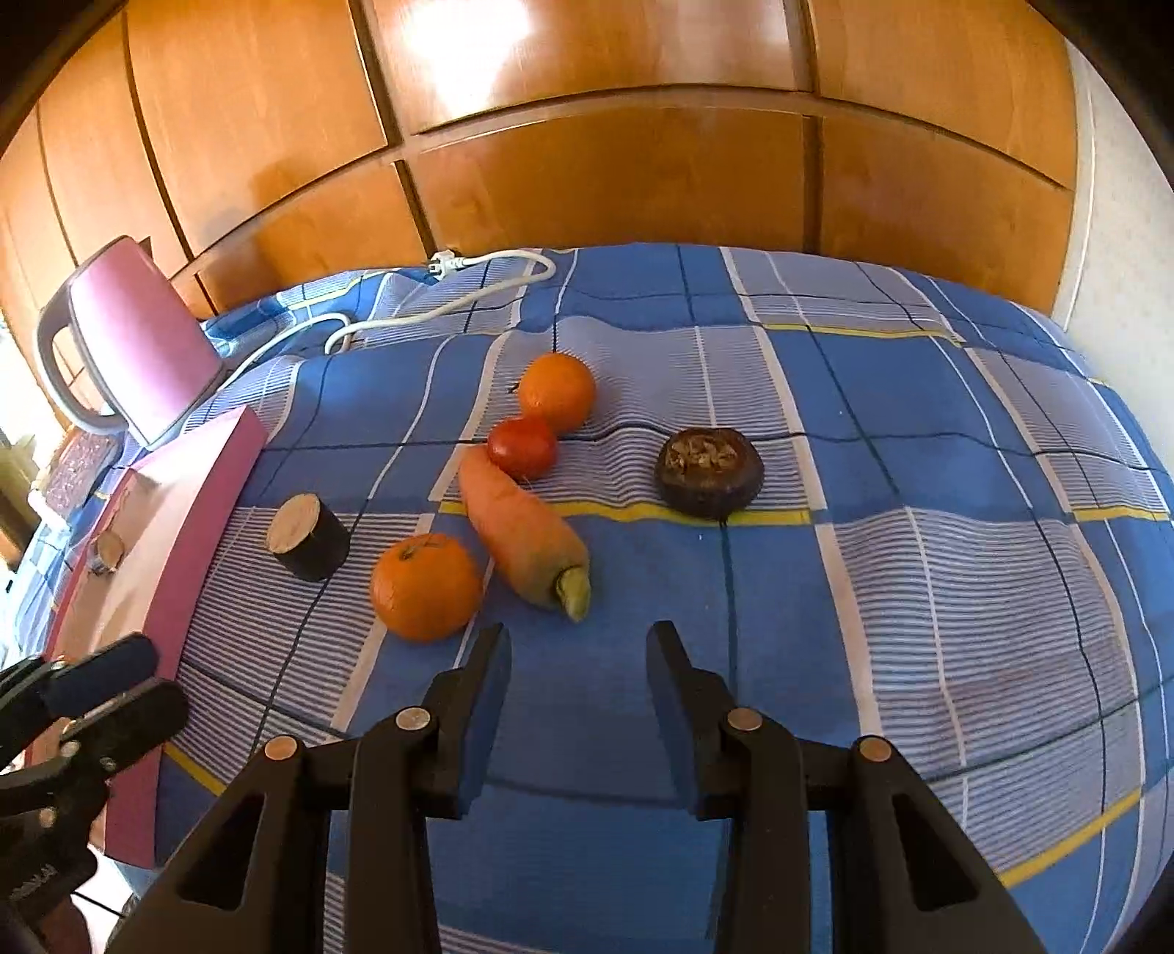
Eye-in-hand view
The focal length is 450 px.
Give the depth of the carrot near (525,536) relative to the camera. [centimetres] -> The carrot near (525,536) sits about 15 centimetres away.
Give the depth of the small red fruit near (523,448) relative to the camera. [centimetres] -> The small red fruit near (523,448) sits about 19 centimetres away.
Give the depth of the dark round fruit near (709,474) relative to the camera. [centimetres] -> The dark round fruit near (709,474) sits about 16 centimetres away.
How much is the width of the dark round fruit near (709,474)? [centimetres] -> 4 centimetres, roughly.
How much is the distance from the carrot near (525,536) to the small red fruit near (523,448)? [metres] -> That's roughly 0.06 metres.
